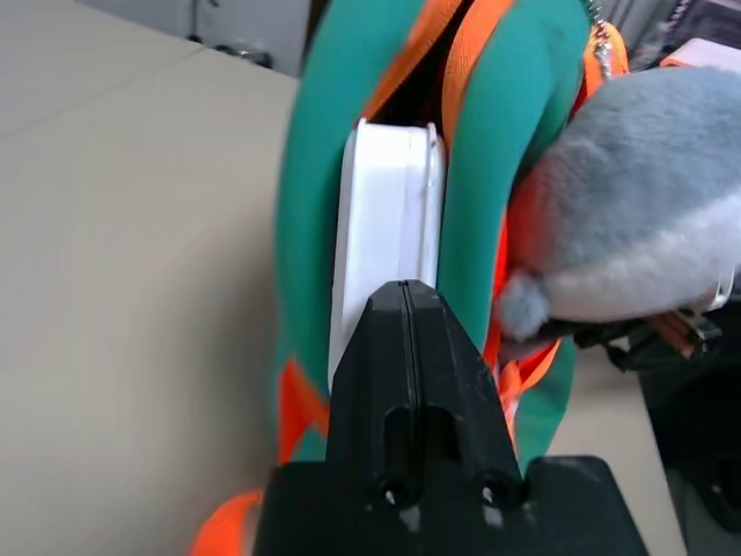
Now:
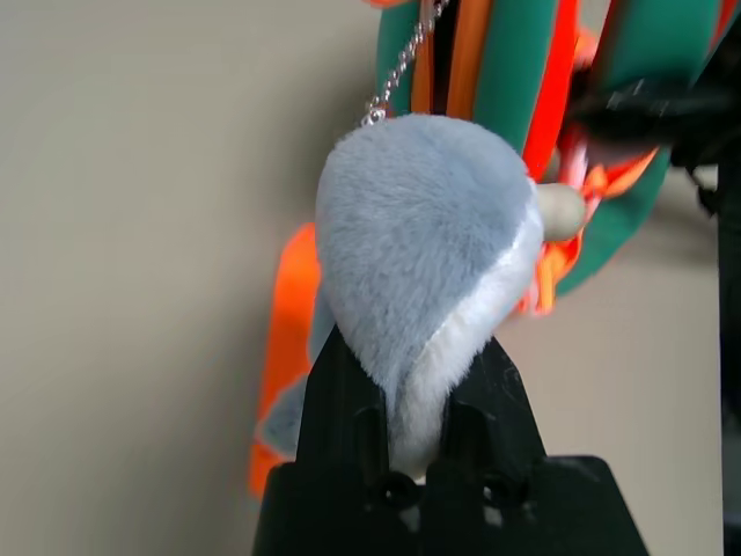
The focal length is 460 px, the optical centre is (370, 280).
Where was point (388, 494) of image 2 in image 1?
on the gripper
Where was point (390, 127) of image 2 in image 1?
moved
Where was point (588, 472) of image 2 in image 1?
on the gripper
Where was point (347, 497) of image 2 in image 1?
on the gripper
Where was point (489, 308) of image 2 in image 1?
moved
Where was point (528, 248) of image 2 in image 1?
moved
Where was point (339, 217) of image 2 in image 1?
moved
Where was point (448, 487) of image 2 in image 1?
on the gripper
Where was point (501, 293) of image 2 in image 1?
moved
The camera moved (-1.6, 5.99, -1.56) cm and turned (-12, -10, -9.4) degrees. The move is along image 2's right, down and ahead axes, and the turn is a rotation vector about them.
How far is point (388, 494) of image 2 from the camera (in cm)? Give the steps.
Same point in image 1: it moves with the camera, so can't triangulate
Depth by eye: about 6.2 cm
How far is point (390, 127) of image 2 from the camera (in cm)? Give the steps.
Same point in image 1: it moved, so can't triangulate
Depth by eye: about 9.5 cm
